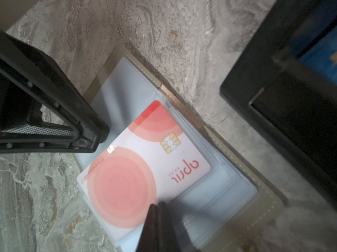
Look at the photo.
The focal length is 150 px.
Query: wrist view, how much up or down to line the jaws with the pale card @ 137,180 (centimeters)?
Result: up by 1.2
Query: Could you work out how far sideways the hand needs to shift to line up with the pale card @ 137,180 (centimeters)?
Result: left by 1.2
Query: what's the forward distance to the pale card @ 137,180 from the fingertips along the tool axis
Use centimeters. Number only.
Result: 1.3
